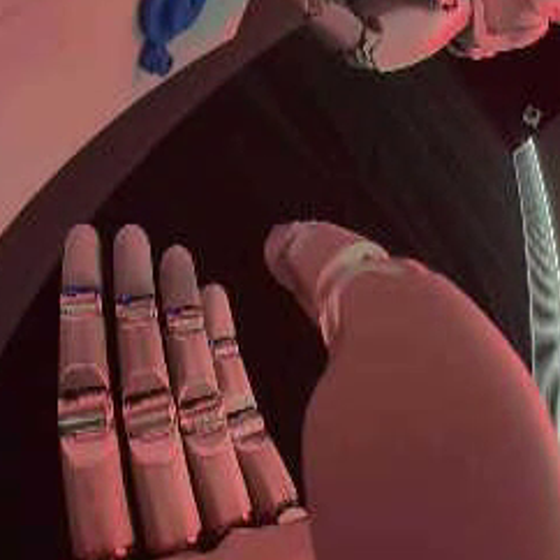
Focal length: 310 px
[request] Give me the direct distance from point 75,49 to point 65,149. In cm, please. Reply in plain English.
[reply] As the crow flies, point 75,49 to point 65,149 is 6 cm.
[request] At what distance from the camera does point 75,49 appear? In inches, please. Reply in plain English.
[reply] Point 75,49 sits 5 in from the camera.
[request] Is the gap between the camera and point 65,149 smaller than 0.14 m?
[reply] No.
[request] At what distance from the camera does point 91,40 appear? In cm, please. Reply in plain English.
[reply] Along the camera's viewing axis, point 91,40 is 15 cm out.
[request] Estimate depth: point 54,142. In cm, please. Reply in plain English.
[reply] The range from the camera to point 54,142 is 16 cm.
